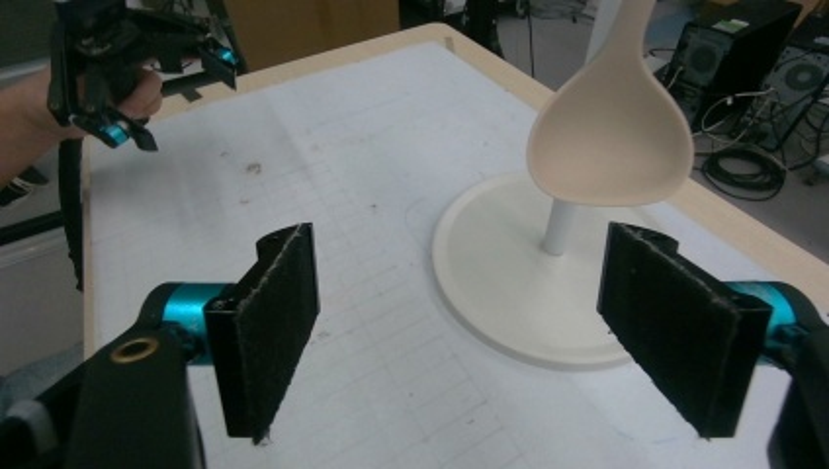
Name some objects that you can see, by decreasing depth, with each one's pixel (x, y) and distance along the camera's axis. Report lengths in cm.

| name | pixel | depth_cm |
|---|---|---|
| white round stand | [491, 264] | 35.1 |
| beige ladle | [612, 135] | 23.6 |

